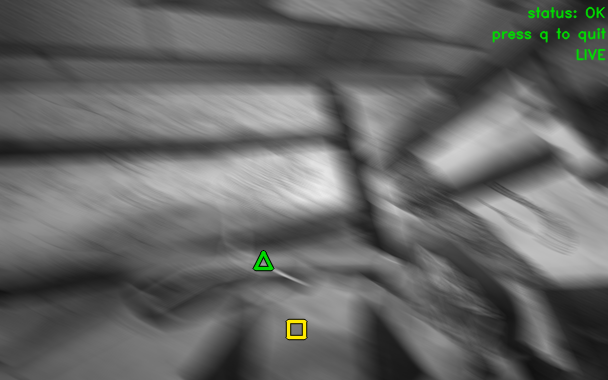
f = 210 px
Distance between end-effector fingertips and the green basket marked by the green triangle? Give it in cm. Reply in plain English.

Close to 16.5cm.

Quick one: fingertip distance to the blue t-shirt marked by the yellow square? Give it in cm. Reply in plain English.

18.4cm.

